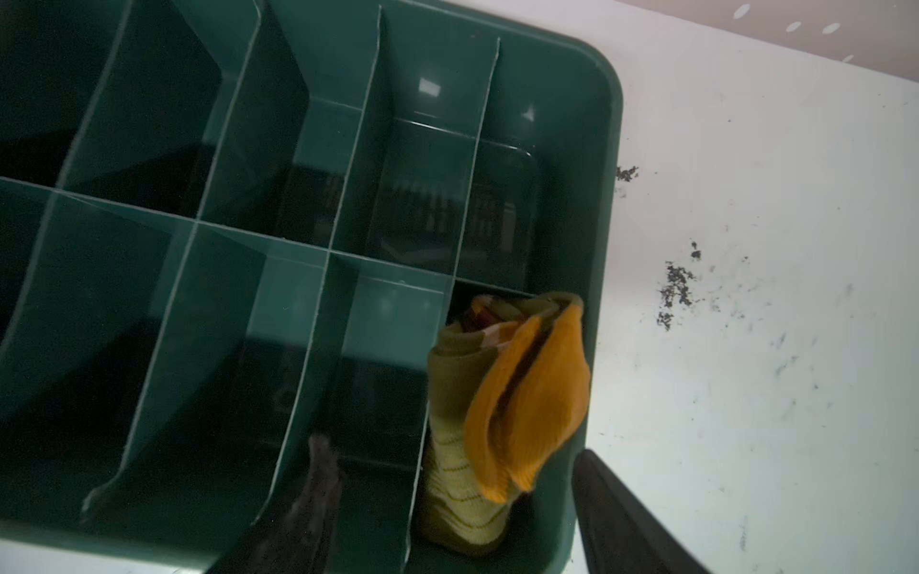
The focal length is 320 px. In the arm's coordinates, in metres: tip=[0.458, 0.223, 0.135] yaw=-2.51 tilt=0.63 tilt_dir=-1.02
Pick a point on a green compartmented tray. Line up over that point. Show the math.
Green compartmented tray: at (604, 149)
Going straight down, the gripper lands at: (449, 431)
Error right in the image ≈ 0.074 m
Error up in the image ≈ 0.118 m
Image right, in the arm's axes = (cos(yaw), sin(yaw)) = (cos(-2.51), sin(-2.51)) = (-0.807, -0.590)
Image up, in the arm's axes = (-sin(yaw), cos(yaw)) = (0.590, -0.807)
Move = error right × image right + error up × image up = 0.074 × (-0.807, -0.590) + 0.118 × (0.590, -0.807) = (0.010, -0.139) m
Goal = tip + move = (0.458, 0.223) + (0.010, -0.139) = (0.468, 0.084) m
Distance to move = √(0.010² + (-0.139)²) = 0.139 m
Already lined up (within 0.02 m)? 0.139 ≥ 0.02, so no
